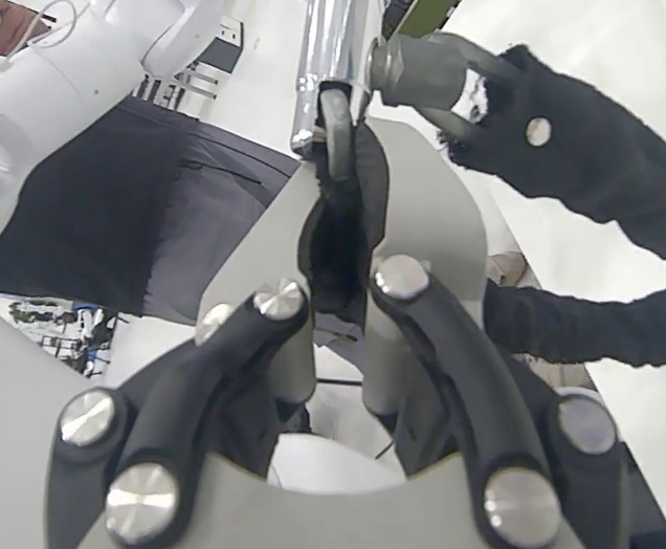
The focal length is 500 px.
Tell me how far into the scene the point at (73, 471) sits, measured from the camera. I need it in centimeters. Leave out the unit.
7.0
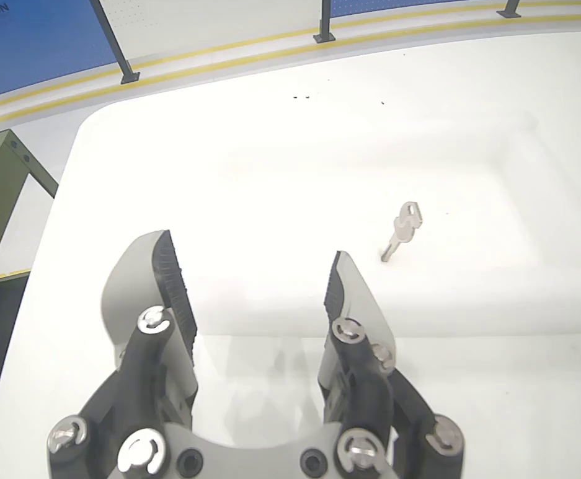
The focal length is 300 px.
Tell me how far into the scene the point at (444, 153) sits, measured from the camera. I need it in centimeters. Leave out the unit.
24.4
